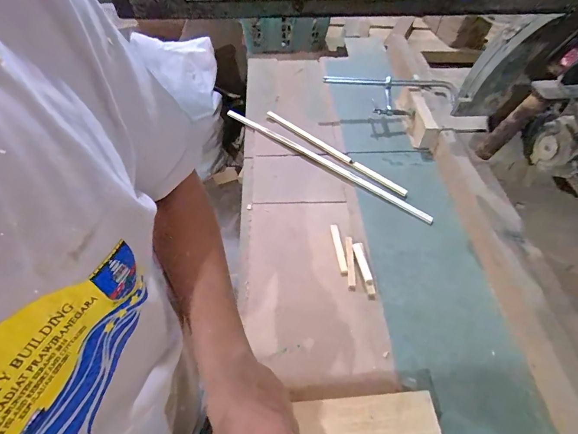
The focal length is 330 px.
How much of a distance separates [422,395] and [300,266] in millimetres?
285

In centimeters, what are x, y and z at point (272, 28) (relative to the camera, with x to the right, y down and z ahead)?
(-6.5, -76.5, 133.9)

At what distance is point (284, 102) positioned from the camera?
988 mm

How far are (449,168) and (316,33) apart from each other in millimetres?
962

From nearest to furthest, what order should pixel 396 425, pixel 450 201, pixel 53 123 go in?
pixel 53 123, pixel 396 425, pixel 450 201

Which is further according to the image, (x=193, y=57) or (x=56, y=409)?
(x=193, y=57)

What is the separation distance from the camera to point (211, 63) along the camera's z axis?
61.08 inches

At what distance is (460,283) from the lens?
57.5cm

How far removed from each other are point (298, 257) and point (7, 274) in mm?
509

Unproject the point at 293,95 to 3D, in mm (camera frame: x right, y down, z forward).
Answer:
(13, -366, 992)

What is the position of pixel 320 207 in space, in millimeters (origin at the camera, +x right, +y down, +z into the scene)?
(68, -20, 712)

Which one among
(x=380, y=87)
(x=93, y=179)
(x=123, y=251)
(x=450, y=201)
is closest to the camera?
(x=93, y=179)

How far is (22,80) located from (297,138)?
0.702 m

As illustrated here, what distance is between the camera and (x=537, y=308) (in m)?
0.518

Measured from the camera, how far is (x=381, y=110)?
0.845 metres

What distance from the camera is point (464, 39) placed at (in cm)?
125.1

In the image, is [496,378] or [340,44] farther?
[340,44]

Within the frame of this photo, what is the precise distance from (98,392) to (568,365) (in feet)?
1.952

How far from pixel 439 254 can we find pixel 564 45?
37.0cm

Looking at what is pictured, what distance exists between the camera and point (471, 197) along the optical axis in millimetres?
669

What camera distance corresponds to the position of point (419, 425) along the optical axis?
45.2 cm

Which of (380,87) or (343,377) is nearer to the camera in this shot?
(343,377)

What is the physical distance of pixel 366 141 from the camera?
2.761 feet
